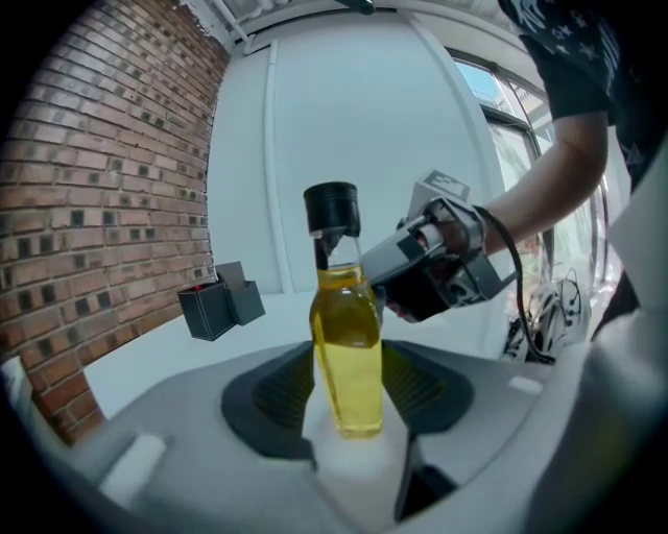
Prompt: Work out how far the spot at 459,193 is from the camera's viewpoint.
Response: Approx. 13.6 centimeters.

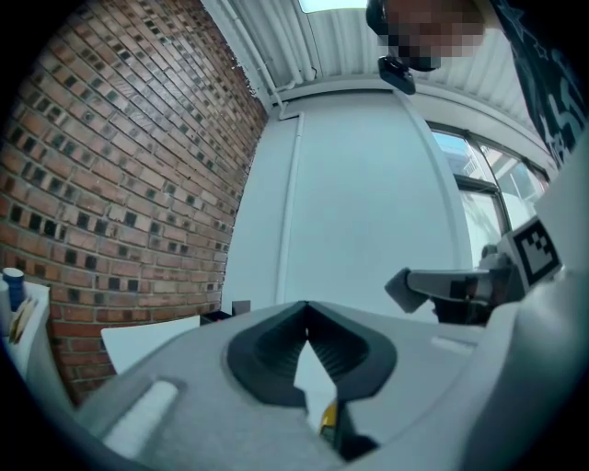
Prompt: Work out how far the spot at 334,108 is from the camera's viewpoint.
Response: Approx. 92.7 centimeters.

